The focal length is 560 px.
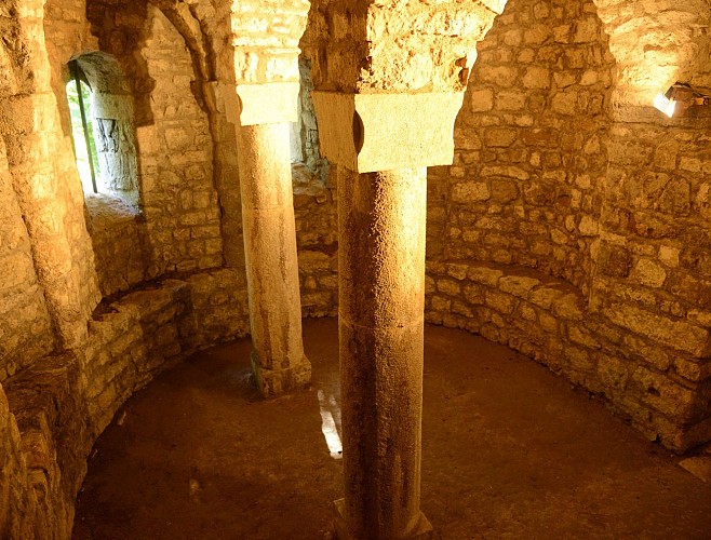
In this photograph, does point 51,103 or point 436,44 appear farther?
point 51,103

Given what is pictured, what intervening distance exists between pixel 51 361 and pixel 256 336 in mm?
1548

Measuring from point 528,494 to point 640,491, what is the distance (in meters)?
0.73

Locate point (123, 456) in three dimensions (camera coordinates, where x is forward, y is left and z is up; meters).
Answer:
(4.09, 1.70, -1.37)

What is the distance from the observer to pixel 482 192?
568cm

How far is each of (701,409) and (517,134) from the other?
9.28 ft

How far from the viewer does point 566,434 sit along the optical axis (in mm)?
4246

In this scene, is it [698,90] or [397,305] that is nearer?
[397,305]

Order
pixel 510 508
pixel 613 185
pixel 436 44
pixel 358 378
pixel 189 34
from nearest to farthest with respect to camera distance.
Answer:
1. pixel 436 44
2. pixel 358 378
3. pixel 510 508
4. pixel 613 185
5. pixel 189 34

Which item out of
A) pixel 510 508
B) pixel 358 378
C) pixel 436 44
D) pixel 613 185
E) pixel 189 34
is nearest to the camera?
pixel 436 44

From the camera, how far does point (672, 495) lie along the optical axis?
3613 millimetres

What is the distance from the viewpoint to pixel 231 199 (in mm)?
5777

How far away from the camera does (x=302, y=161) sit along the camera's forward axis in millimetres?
6680

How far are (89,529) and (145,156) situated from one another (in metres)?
3.32

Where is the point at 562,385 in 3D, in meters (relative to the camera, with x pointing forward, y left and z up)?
(4.90, -1.82, -1.01)

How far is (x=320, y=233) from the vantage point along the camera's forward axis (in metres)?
6.48

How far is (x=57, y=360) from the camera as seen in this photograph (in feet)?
12.7

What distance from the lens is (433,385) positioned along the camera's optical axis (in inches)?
196

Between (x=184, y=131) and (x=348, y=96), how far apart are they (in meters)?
3.88

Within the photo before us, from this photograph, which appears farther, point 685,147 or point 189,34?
point 189,34

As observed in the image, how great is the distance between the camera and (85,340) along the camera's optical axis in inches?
165

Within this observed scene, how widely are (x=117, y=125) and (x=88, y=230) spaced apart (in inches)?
47.7

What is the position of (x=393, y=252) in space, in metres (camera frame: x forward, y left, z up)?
(2.28, -0.16, 0.07)
